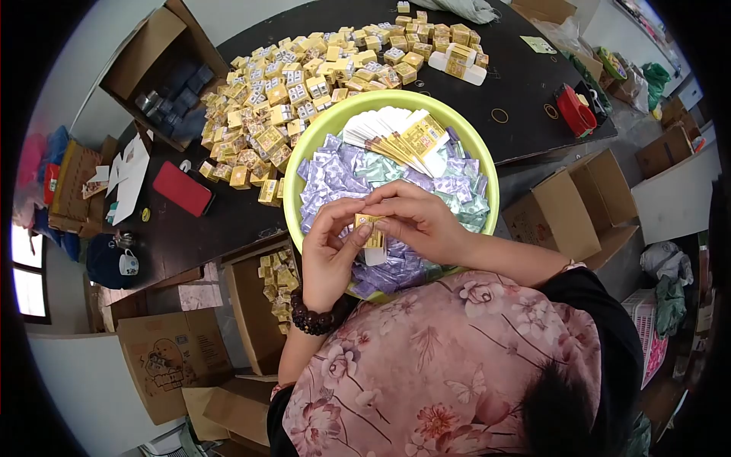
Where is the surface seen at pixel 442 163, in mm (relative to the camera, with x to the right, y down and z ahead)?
(124, -121, 380)

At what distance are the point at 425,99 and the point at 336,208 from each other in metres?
0.253

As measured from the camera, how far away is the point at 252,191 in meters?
0.499

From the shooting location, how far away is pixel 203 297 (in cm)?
114.7

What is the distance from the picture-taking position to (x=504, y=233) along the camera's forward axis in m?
0.995

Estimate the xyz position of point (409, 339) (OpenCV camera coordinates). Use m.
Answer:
(0.038, 0.106, 0.214)

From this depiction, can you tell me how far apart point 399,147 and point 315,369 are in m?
0.344

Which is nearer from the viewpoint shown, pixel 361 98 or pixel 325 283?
pixel 325 283

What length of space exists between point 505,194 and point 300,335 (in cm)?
112.4

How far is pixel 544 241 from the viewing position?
0.713 meters

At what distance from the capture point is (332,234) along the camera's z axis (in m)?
0.305

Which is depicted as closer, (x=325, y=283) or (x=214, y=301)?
(x=325, y=283)

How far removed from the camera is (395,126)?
1.172 feet

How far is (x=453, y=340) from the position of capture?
19.0 centimetres

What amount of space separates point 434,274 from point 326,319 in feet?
0.628

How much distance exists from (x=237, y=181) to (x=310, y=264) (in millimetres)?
367

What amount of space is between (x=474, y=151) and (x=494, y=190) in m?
0.075

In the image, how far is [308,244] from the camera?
25.6cm

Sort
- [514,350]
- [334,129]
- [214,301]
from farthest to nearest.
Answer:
[214,301] > [334,129] > [514,350]

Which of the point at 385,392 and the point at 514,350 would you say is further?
the point at 385,392

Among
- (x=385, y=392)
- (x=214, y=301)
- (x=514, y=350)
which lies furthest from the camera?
(x=214, y=301)

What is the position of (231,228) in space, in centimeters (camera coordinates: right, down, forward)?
(-33.9, -1.2, 49.6)

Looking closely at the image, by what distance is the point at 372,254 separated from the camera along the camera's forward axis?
1.132ft
